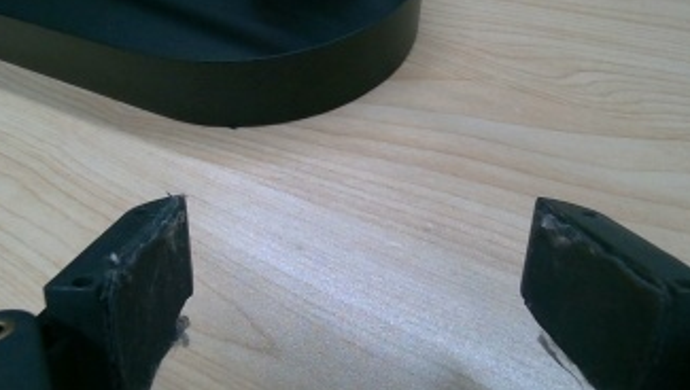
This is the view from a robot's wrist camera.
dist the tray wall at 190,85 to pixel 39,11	5 in
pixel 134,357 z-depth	3 in
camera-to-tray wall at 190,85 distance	6 in
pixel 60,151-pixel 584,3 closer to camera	pixel 60,151
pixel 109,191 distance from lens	6 in
